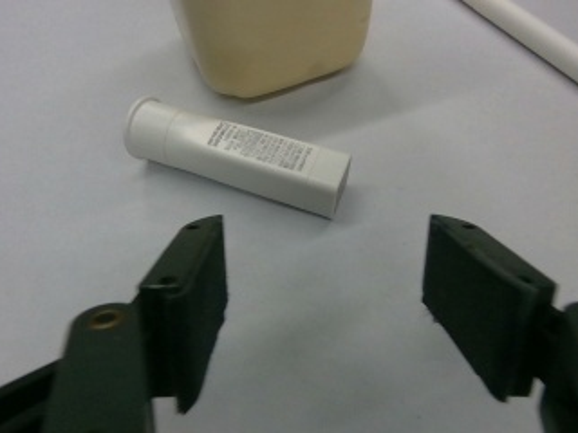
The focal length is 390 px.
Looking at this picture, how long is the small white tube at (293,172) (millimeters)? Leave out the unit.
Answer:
88
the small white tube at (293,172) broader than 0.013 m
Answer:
Yes.
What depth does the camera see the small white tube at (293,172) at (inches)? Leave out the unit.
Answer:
5.6
